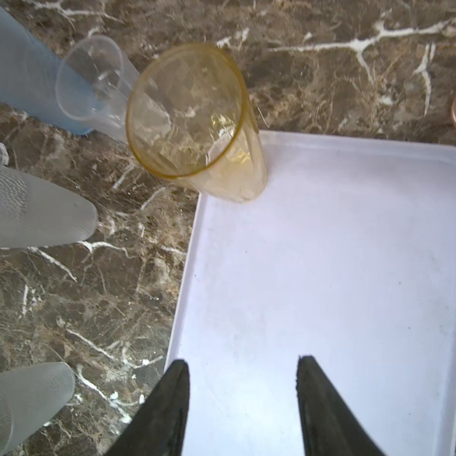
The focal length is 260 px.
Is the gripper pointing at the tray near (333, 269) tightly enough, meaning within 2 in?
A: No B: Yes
A
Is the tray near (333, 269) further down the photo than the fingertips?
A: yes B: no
B
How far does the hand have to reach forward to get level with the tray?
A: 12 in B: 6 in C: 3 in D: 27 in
B
